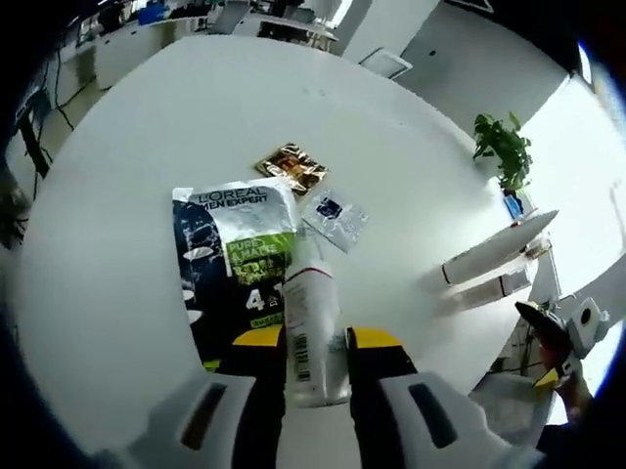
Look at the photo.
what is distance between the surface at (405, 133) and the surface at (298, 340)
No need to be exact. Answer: It comes to 20 inches.
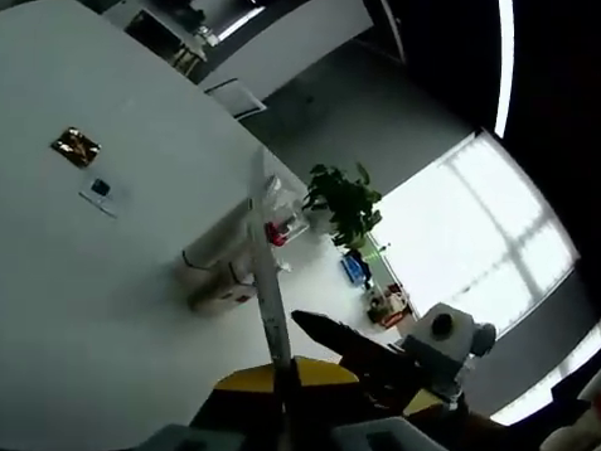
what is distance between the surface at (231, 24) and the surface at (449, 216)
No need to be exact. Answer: It comes to 189 inches.
